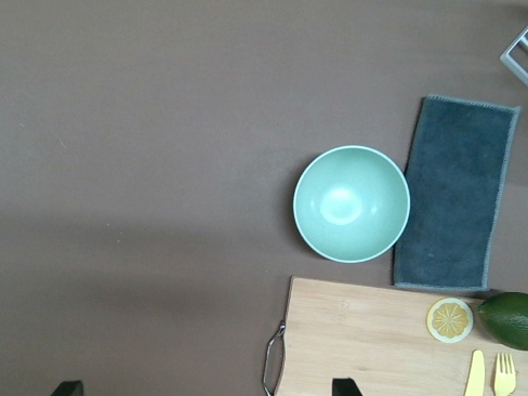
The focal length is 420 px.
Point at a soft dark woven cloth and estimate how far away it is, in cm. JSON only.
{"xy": [462, 142], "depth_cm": 51.4}
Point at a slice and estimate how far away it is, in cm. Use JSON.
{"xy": [449, 315], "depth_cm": 52.7}
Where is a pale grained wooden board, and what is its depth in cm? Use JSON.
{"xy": [360, 333], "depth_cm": 53.0}
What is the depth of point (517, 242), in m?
0.53
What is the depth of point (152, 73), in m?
0.51
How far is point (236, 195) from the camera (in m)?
0.52
